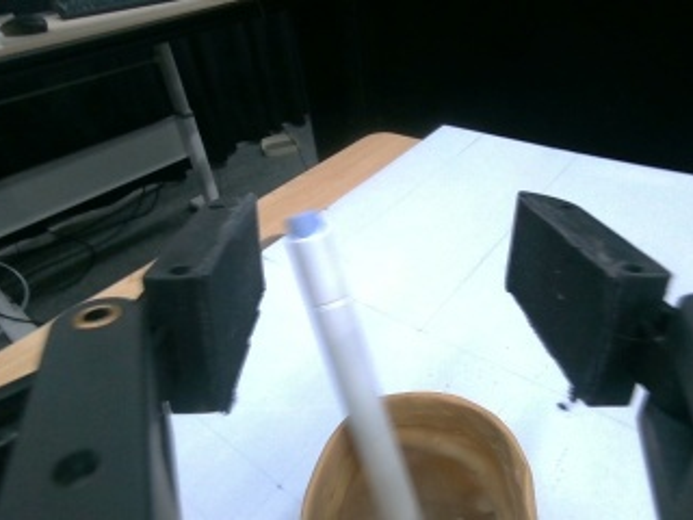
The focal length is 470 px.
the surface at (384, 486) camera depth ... 154 mm
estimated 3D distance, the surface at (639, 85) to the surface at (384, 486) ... 630 mm
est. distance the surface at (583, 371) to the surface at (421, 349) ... 194 mm
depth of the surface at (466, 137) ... 502 mm
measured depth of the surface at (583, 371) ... 87 mm
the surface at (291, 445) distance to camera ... 237 mm
